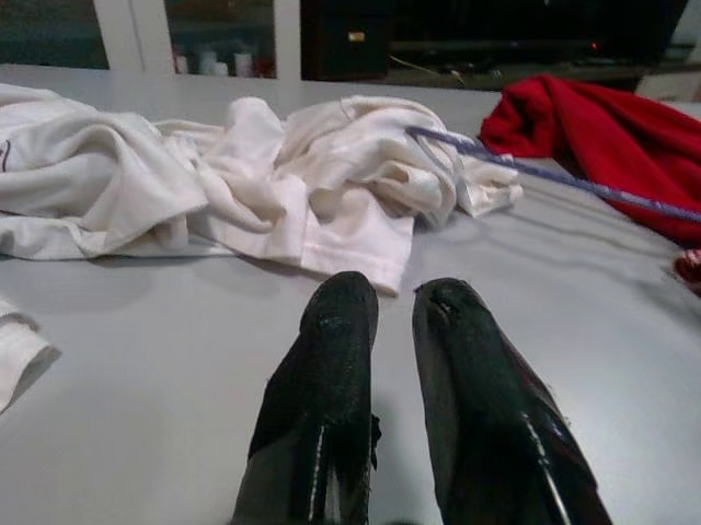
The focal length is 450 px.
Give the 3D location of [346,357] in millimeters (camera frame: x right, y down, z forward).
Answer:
(-1, 15, 68)

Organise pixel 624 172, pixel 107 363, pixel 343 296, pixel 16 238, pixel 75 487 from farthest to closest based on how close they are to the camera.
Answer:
pixel 624 172
pixel 16 238
pixel 107 363
pixel 75 487
pixel 343 296

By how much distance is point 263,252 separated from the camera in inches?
9.82

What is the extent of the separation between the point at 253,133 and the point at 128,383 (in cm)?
19.0

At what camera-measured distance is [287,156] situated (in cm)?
30.0

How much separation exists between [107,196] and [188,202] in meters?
0.046

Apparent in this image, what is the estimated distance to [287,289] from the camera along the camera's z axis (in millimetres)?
242

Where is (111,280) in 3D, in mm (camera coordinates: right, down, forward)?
(-133, 11, 241)

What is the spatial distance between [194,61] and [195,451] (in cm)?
120.3

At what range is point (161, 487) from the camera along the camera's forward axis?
5.73 inches

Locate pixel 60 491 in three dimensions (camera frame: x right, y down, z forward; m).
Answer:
(-0.095, 0.075, 0.143)

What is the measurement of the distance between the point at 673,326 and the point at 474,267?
107 millimetres

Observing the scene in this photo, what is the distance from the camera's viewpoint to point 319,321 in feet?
0.251

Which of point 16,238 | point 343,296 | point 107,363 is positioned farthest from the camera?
point 16,238

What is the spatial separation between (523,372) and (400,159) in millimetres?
207

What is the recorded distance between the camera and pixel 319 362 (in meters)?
0.066

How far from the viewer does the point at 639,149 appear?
0.397 meters

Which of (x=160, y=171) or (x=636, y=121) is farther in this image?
(x=636, y=121)

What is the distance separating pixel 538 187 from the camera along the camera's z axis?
0.395 m

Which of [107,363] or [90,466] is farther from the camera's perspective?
[107,363]

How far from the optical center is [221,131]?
34.5cm

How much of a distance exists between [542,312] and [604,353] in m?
0.036

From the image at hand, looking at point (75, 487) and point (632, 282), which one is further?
point (632, 282)
